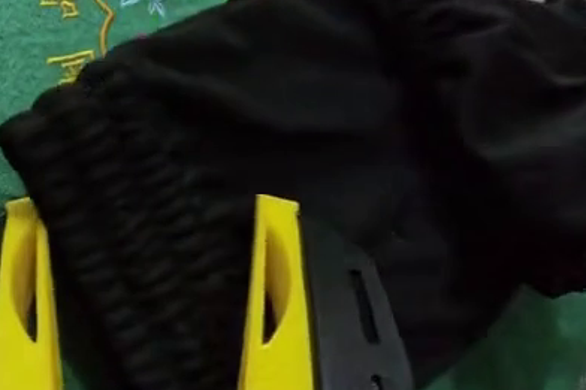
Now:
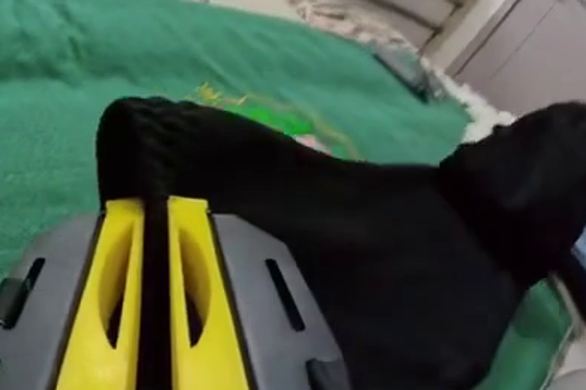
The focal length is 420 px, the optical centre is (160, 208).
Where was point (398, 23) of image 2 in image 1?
out of view
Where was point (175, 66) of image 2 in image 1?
out of view
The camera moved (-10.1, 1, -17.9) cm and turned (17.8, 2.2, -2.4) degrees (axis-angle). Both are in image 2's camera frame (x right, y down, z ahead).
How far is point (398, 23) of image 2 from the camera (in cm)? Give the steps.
Match in image 1: out of view, so can't triangulate
Depth ≈ 204.6 cm
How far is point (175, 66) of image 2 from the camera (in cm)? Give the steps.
Match in image 1: out of view, so can't triangulate
Depth ≈ 53.6 cm
